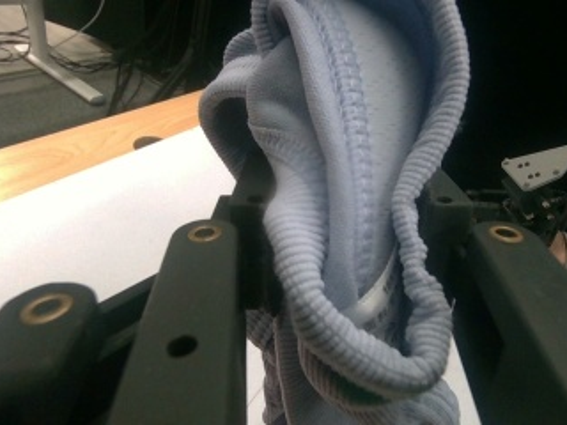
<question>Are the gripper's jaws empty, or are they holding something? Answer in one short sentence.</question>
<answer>The jaws are holding something.</answer>
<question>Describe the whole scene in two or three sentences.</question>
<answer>A dark gripper with brass-coloured fasteners holds a bunched-up, light blue piece of fabric with ribbed edges. Below it is a white surface with a wooden edge, and a carpeted floor with cables and a white table leg can be seen in the background. More mechanical equipment is visible at the right.</answer>
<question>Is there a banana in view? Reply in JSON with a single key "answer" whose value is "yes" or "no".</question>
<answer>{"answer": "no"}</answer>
<question>What's the range from the camera to the ribbed cloth near x=349, y=204, in cm? Roughly is fine.</question>
<answer>8</answer>
